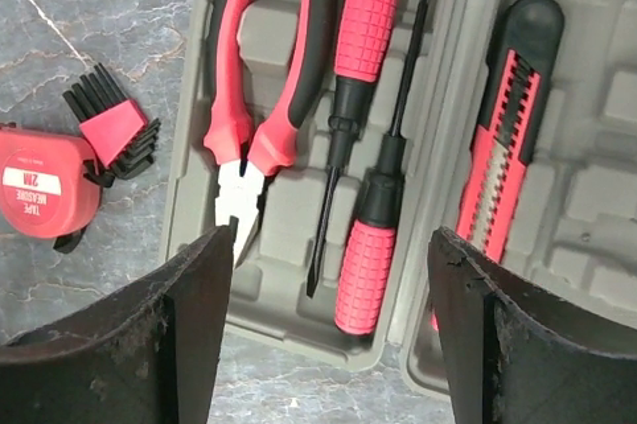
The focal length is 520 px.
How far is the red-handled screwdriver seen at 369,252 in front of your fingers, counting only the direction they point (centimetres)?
Still 4.3 cm.
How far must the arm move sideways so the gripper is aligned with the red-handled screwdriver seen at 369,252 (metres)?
0.018 m right, more or less.
